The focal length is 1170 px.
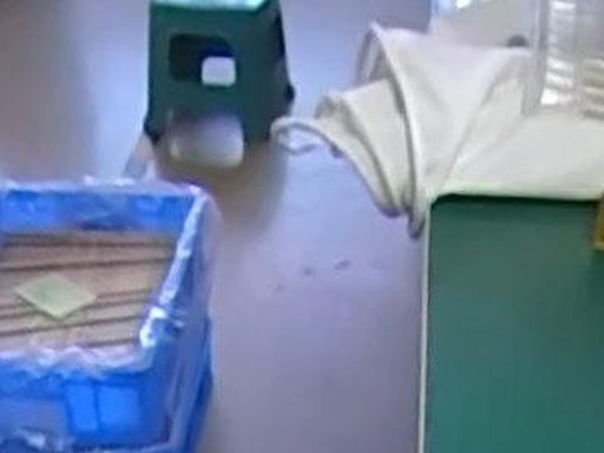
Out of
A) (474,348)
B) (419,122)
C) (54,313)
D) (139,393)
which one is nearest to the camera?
(419,122)

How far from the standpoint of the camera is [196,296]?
1314 mm

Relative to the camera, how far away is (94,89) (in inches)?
96.45

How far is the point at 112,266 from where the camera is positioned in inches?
54.94

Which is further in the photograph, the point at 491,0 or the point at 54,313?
the point at 54,313

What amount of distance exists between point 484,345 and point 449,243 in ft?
0.263

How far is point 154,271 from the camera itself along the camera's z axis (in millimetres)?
1381

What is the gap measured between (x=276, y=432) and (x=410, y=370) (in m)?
0.227

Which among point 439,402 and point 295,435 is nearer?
point 439,402

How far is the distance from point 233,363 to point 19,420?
25.13 inches

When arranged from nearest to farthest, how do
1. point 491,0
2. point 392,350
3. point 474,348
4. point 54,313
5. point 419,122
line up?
point 419,122 → point 474,348 → point 491,0 → point 54,313 → point 392,350

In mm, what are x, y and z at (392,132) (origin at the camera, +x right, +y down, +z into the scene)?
(52, -54, 669)

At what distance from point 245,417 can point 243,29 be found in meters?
0.610

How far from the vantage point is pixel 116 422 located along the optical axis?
122.2cm

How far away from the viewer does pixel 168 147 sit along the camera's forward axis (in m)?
2.036

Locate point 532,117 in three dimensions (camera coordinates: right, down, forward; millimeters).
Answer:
(136, -64, 683)

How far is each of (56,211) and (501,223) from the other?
835 millimetres

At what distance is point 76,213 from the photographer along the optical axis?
142.1 centimetres

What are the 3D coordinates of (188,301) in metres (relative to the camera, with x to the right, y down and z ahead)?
(-0.123, 0.082, 1.273)

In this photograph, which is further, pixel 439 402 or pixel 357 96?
pixel 439 402

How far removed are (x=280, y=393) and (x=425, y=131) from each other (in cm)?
113.9

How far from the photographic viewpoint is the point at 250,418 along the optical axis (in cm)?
177.8

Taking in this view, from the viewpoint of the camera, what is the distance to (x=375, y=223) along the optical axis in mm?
1680
